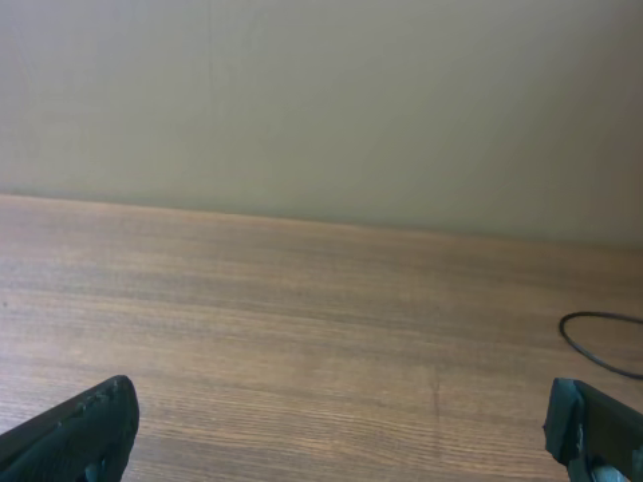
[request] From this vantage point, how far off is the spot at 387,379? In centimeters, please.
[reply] Somewhere near 35.5cm.
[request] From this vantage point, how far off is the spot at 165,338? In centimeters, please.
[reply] Somewhere near 39.5cm.
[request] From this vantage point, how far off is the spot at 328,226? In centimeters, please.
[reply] Somewhere near 62.4cm.
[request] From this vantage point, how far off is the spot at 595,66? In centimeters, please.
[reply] Somewhere near 52.2cm.
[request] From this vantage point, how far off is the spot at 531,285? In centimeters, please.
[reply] Somewhere near 49.8cm.
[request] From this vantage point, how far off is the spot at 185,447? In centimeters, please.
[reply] Somewhere near 29.5cm.
